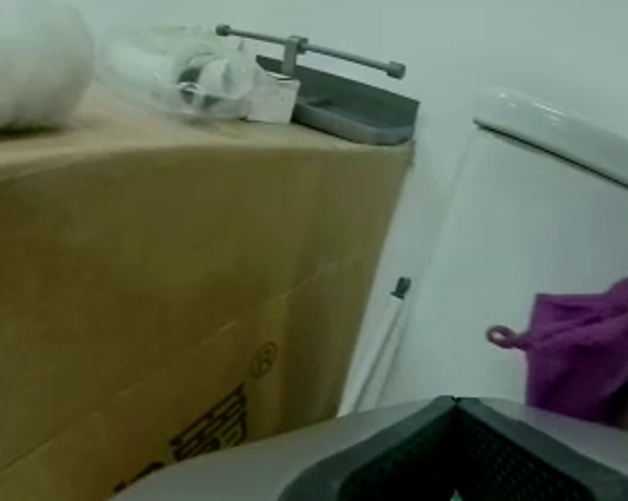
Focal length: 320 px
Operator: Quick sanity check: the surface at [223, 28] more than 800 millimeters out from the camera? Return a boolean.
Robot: false
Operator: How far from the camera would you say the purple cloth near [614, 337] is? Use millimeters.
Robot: 80 millimeters
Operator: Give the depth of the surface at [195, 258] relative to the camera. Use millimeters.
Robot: 184 millimeters
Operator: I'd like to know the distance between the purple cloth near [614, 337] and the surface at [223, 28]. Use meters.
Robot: 0.526 meters
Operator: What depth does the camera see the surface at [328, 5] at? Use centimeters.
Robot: 41.1 centimeters
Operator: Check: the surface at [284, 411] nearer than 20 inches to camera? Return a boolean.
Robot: true
